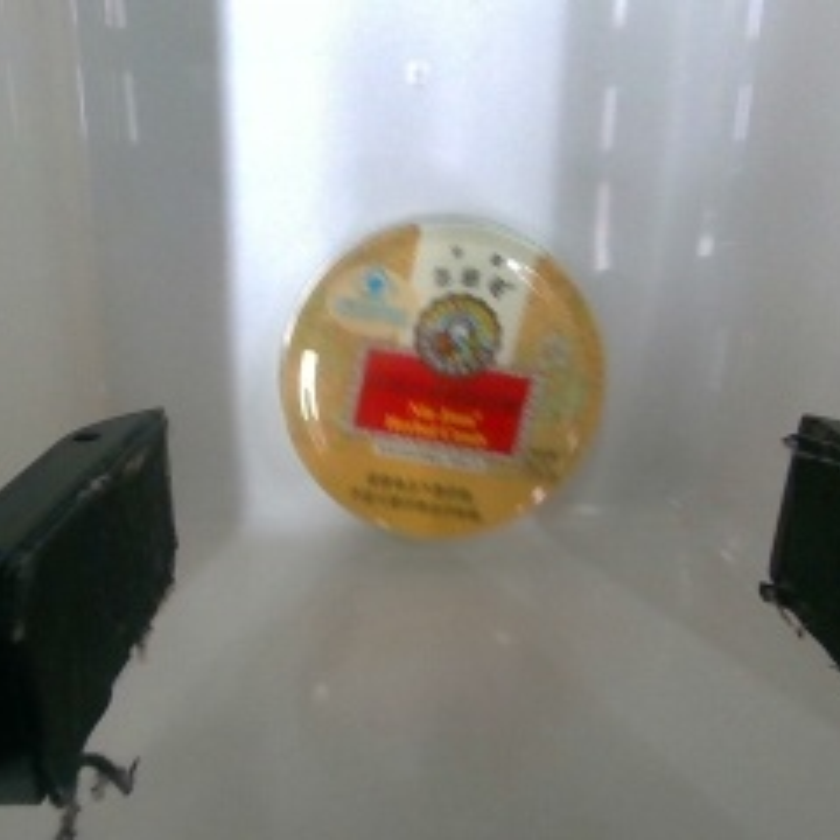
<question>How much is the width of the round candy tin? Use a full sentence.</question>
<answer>In reality, the round candy tin is 7.8 cm wide.</answer>
